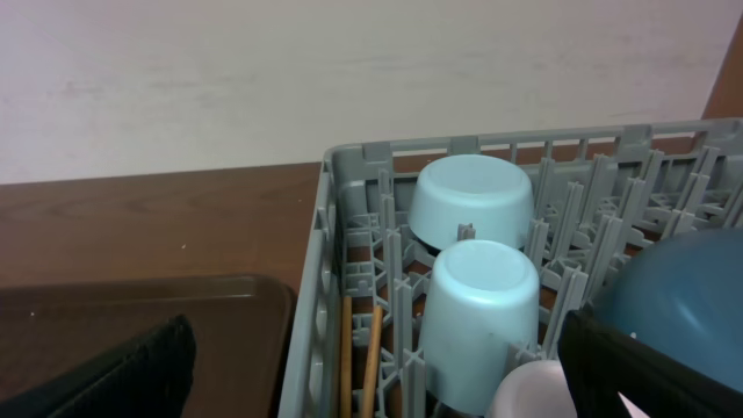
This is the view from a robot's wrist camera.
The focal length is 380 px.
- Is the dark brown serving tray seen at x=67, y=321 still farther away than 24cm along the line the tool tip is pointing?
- No
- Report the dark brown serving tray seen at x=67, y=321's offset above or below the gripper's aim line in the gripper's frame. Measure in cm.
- Down by 16cm
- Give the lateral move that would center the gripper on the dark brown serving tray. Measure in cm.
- Left by 27cm
